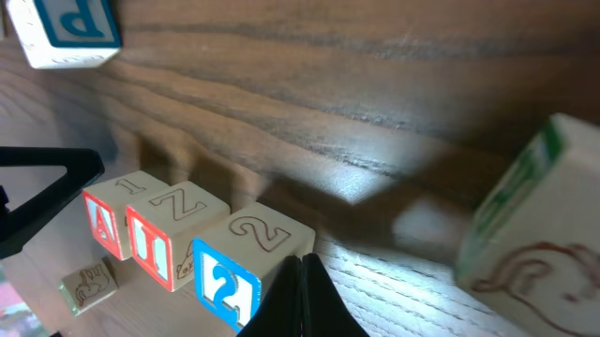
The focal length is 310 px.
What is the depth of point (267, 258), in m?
0.09
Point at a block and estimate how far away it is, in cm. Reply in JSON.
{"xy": [242, 247], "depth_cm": 9.5}
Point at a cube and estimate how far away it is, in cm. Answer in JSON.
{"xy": [170, 215], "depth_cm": 11.9}
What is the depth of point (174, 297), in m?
0.20
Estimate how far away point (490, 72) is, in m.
0.07
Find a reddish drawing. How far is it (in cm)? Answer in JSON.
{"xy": [269, 242], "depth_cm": 9.8}
